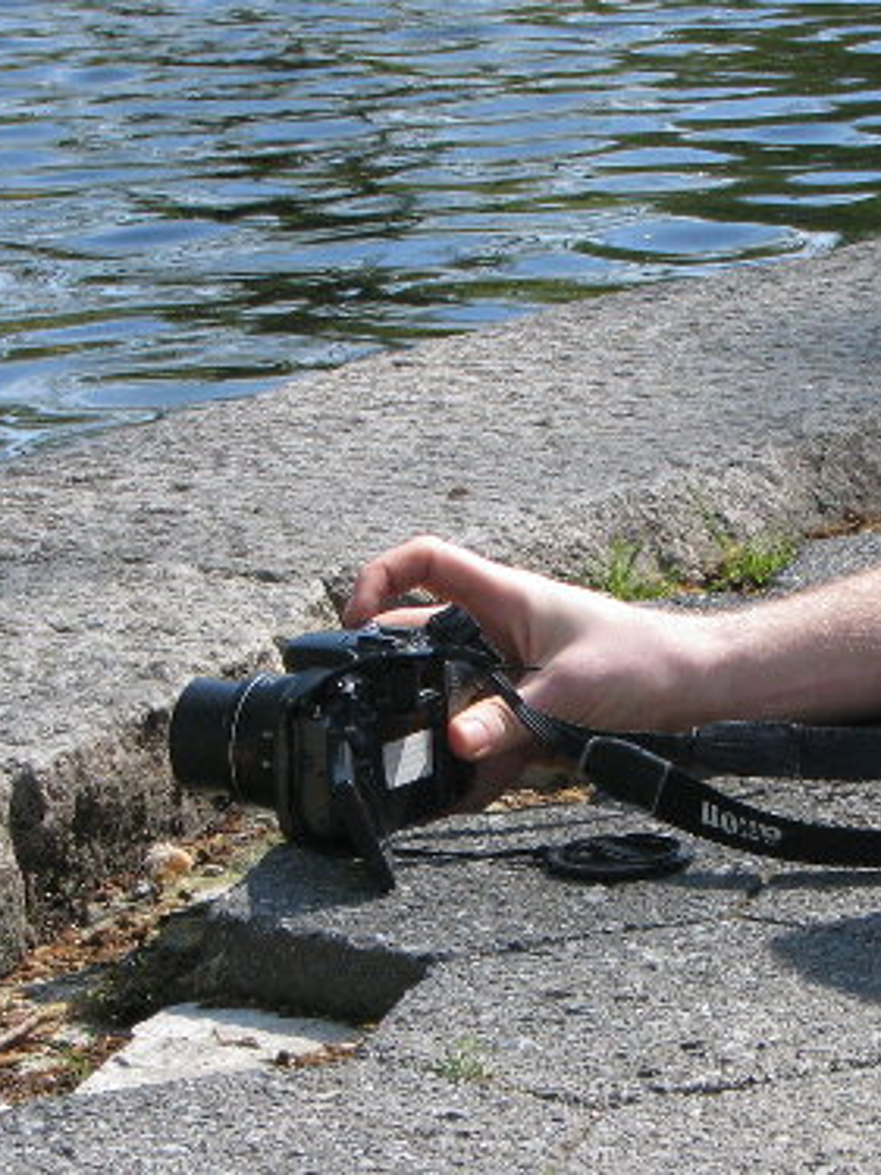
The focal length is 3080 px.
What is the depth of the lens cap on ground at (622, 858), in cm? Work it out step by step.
Edges: (537, 866), (688, 852)
True size ≈ 14.6 cm
Size in pixels = √((688 − 537)² + (866 − 852)²) = 152 px
Distance = focal length × true size / size in pixels = 3080 × 14.6 / 152 = 295.8 cm
